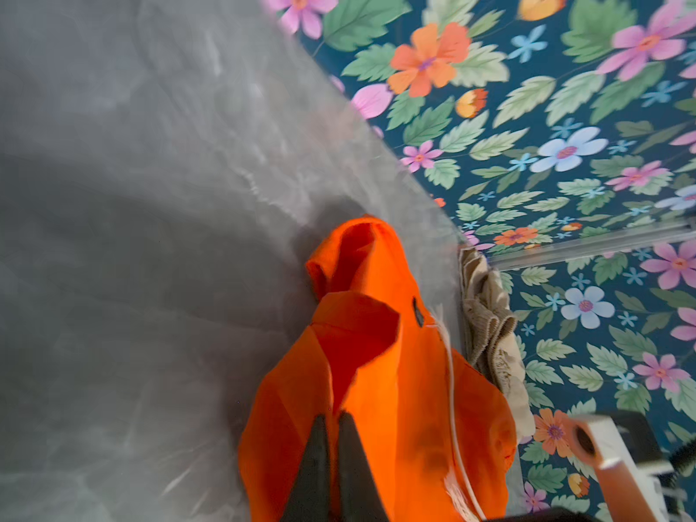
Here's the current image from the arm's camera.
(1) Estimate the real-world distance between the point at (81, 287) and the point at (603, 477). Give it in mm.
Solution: Straight line: 358 mm.
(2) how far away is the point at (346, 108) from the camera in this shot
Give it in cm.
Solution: About 29.9 cm.
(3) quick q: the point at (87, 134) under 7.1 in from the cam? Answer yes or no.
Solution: Yes.
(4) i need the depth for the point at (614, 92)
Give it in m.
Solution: The point at (614, 92) sits about 0.354 m away.
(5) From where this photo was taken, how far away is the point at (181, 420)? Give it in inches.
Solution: Approximately 4.9 in.
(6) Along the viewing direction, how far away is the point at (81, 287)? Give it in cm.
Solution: I'd estimate 10.6 cm.
